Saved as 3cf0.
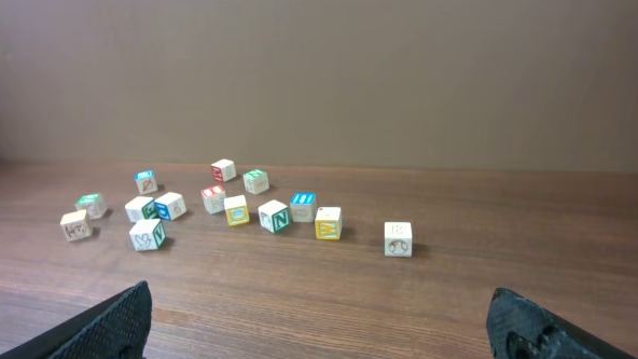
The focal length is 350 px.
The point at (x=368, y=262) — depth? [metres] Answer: Approx. 0.398 m
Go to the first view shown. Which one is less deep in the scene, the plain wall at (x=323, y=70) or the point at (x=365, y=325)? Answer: The point at (x=365, y=325)
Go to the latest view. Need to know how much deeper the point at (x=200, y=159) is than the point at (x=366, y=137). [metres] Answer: Approx. 0.112 m
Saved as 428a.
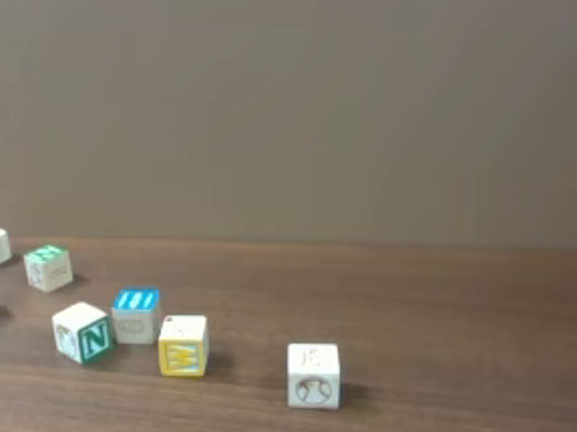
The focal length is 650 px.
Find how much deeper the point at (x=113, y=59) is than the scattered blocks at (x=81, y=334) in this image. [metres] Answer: Approx. 0.157 m
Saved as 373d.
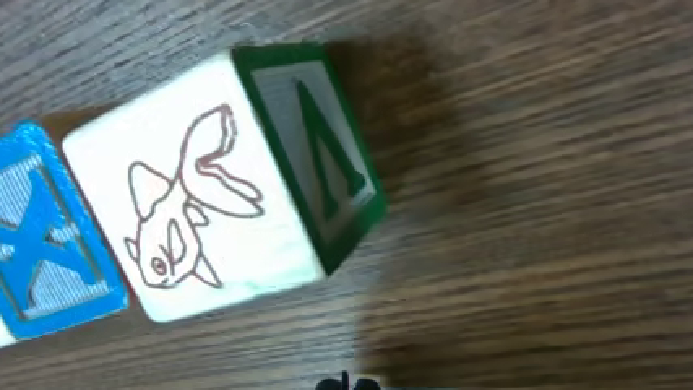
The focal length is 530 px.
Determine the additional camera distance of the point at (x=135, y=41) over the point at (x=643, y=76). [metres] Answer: Approx. 0.026 m
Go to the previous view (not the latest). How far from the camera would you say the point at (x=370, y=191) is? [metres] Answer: Approx. 0.625 m
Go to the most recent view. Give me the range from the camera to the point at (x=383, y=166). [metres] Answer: Approx. 0.088 m
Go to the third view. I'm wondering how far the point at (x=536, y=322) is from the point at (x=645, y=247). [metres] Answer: Approx. 0.021 m
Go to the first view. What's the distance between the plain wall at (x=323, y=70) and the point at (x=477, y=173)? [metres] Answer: Approx. 0.310 m
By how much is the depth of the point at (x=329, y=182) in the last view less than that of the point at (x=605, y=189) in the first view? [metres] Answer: 0.428 m
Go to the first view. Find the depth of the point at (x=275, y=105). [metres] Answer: Approx. 0.639 m
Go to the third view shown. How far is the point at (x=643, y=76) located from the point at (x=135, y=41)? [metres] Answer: Approx. 0.085 m
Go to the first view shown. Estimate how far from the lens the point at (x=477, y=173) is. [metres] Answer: Approx. 0.582 m
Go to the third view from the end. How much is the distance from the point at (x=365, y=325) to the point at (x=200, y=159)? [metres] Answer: Approx. 0.536 m
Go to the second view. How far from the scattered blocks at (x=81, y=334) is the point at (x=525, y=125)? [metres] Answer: Approx. 0.404 m
